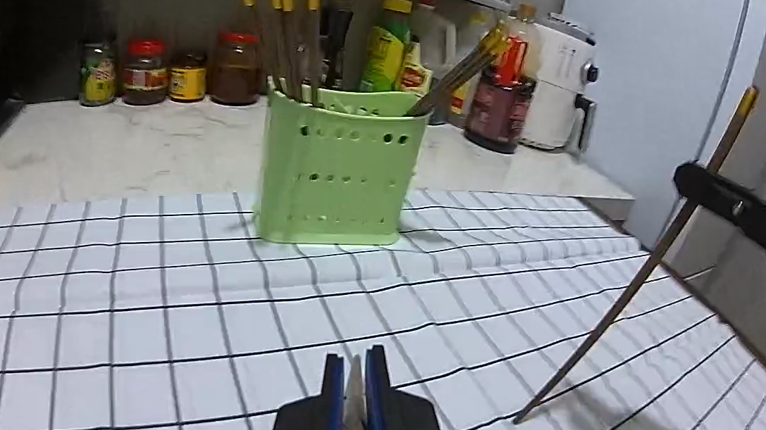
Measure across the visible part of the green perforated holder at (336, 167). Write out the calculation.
True size ≈ 13.4 cm
Opposite edges: (261, 165), (413, 169)
Size in pixels = √((413 - 261)² + (169 - 165)²) = 152 px
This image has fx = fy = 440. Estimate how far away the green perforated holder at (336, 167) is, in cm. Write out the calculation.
Depth = focal length × true size / size in pixels = 440 × 13.4 / 152 = 38.8 cm
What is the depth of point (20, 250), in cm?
30.0
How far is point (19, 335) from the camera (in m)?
0.23
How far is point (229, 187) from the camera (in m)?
0.47
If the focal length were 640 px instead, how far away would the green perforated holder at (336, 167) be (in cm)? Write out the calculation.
Depth = focal length × true size / size in pixels = 640 × 13.4 / 152 = 56.4 cm
